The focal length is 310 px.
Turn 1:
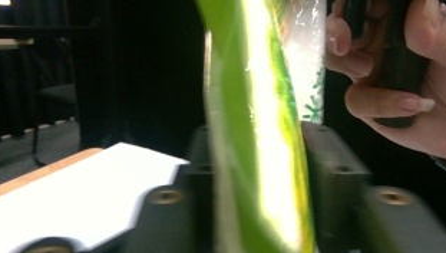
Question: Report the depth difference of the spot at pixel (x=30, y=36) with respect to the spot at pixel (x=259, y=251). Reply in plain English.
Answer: The depth of the spot at pixel (x=30, y=36) exceeds that of the spot at pixel (x=259, y=251) by 1.089 m.

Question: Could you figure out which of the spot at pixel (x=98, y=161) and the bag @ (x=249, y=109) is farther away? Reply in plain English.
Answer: Of the spot at pixel (x=98, y=161) and the bag @ (x=249, y=109), the one with the larger depth is the spot at pixel (x=98, y=161).

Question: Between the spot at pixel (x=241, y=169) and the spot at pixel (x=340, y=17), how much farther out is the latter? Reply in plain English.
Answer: The spot at pixel (x=340, y=17) sits deeper in the scene than the spot at pixel (x=241, y=169), by 0.093 m.

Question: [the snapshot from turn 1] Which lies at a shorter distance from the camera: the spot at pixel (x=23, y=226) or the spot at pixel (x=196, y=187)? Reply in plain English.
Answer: Of the spot at pixel (x=23, y=226) and the spot at pixel (x=196, y=187), the shallower in depth is the spot at pixel (x=196, y=187).

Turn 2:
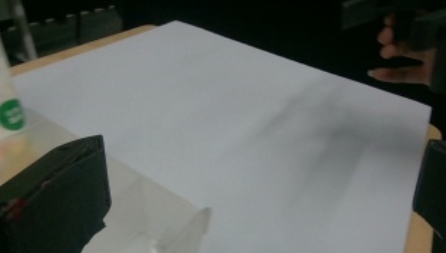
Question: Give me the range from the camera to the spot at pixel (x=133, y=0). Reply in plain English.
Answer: Relative to the camera, the spot at pixel (x=133, y=0) sits at a depth of 1.474 m.

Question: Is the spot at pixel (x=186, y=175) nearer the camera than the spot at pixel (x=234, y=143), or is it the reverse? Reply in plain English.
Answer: Comparing the spot at pixel (x=186, y=175) with the spot at pixel (x=234, y=143), the nearer to the camera is the spot at pixel (x=186, y=175).

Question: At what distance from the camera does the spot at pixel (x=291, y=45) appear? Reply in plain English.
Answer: The distance between the lens and the spot at pixel (x=291, y=45) is 1.012 m.

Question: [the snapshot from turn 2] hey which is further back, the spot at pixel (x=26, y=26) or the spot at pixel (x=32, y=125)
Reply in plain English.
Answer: Of the spot at pixel (x=26, y=26) and the spot at pixel (x=32, y=125), the more distant from the viewpoint is the spot at pixel (x=26, y=26).

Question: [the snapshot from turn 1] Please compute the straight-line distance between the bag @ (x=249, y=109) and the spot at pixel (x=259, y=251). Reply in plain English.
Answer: The estimated distance from the spot at pixel (x=259, y=251) to the bag @ (x=249, y=109) is 0.031 m.

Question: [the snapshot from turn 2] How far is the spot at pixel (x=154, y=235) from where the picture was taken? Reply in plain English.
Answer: Relative to the camera, the spot at pixel (x=154, y=235) sits at a depth of 0.246 m.

